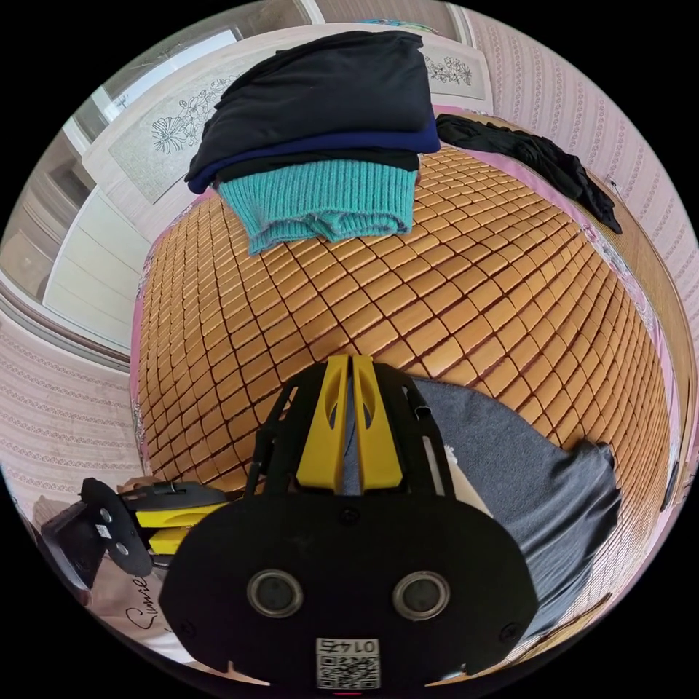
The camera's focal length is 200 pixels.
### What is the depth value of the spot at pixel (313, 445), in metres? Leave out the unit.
0.068

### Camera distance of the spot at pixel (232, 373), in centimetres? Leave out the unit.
19.5

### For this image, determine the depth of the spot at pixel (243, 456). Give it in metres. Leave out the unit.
0.166

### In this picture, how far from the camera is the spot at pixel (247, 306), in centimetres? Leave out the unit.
21.8

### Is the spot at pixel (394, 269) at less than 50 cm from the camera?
Yes.

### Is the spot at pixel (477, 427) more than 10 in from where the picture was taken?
No.

